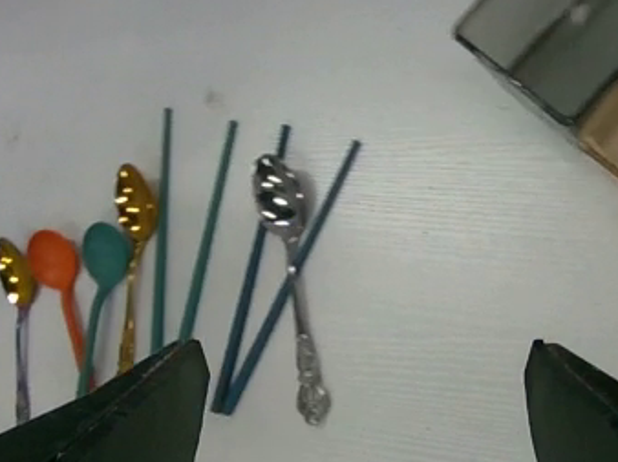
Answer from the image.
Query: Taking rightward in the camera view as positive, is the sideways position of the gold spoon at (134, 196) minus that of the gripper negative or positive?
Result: negative
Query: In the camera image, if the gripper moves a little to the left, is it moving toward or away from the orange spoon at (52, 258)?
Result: toward
